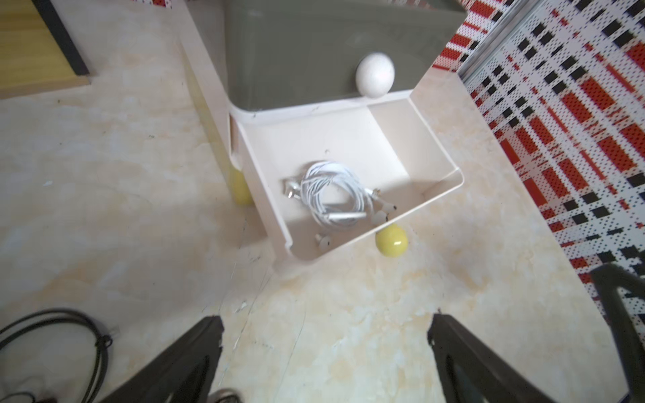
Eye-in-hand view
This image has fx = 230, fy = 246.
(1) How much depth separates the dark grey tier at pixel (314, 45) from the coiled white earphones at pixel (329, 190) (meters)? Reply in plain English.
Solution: By about 0.095 m.
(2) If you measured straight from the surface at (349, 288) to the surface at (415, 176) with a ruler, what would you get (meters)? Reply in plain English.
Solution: Looks like 0.152 m.
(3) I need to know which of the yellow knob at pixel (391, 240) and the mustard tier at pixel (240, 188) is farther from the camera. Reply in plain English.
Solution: The mustard tier, it's more distant.
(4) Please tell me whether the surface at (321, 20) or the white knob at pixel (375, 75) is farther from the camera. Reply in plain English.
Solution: the white knob at pixel (375, 75)
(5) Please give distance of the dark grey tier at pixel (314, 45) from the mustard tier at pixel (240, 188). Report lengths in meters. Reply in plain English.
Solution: Approximately 0.150 m.
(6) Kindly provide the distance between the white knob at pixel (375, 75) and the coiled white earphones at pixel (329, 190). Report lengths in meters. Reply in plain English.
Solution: About 0.108 m.
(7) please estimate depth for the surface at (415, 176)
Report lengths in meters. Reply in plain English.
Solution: I'd estimate 0.279 m.
